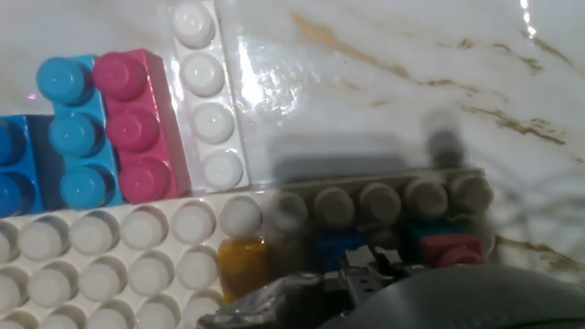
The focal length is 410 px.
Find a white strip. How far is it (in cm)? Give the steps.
Position in the image: (206, 96)
Edges: (184, 99), (230, 90)
Size in the image = √((230 - 184)² + (99 - 90)²) = 47 px
Actual size ≈ 3.2 cm
Depth = focal length · actual size / size in the image = 410 · 3.2 / 47 = 27.9 cm
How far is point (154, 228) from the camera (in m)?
0.27
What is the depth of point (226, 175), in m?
0.27
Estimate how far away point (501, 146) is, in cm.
31.9
